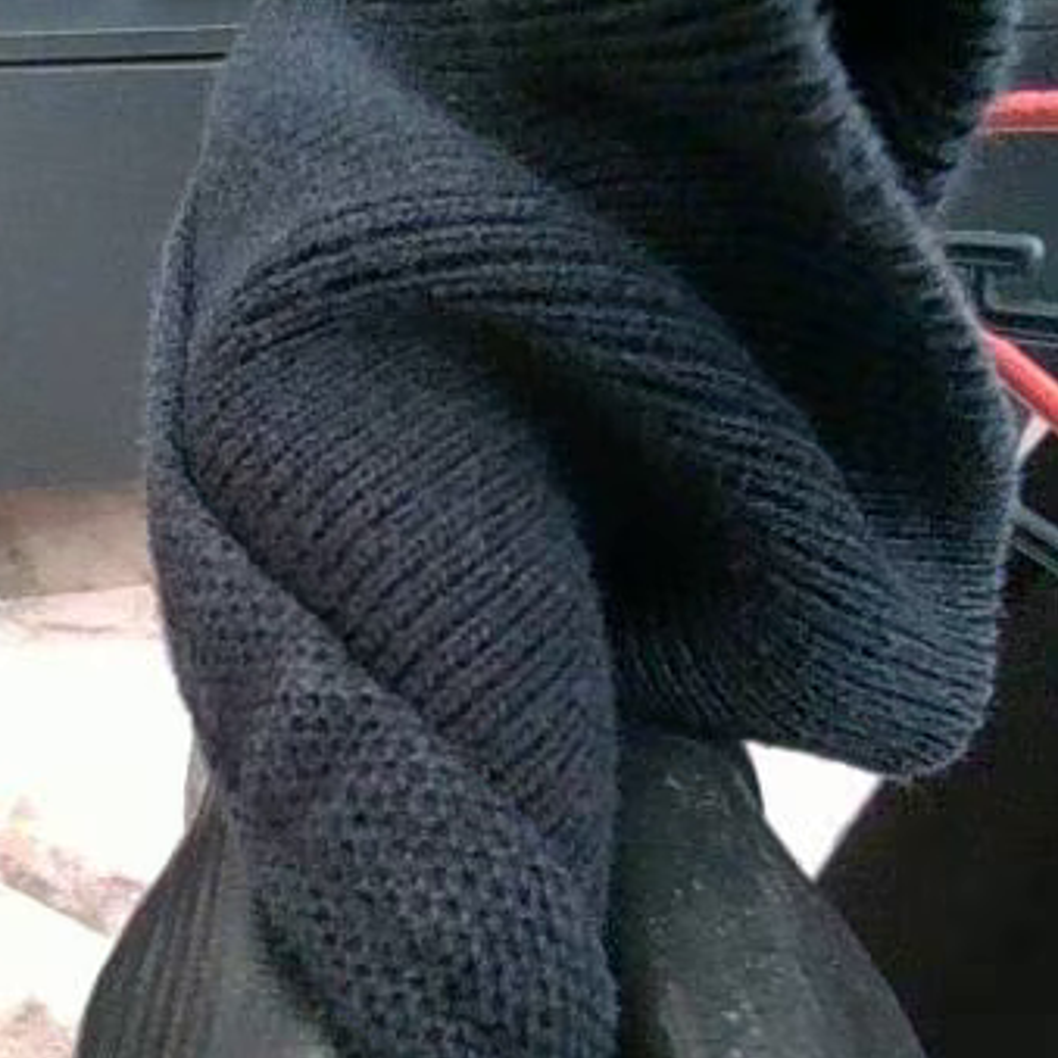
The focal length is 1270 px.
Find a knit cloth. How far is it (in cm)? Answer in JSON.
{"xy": [578, 413], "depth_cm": 6.5}
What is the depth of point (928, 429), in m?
0.07
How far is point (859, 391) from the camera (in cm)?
6.6
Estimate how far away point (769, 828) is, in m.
0.07
